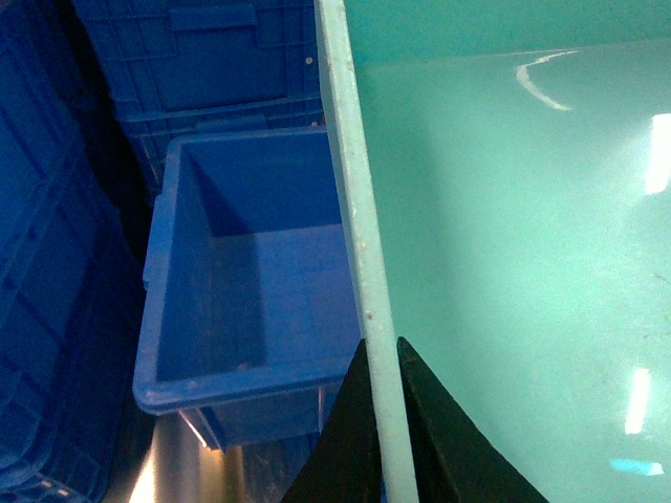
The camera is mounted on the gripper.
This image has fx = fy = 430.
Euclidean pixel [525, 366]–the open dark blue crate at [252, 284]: 0.460 m
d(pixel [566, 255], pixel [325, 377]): 0.187 m
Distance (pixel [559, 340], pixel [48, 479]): 0.494 m
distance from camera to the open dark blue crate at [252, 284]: 0.571 m
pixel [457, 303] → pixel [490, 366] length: 0.025 m
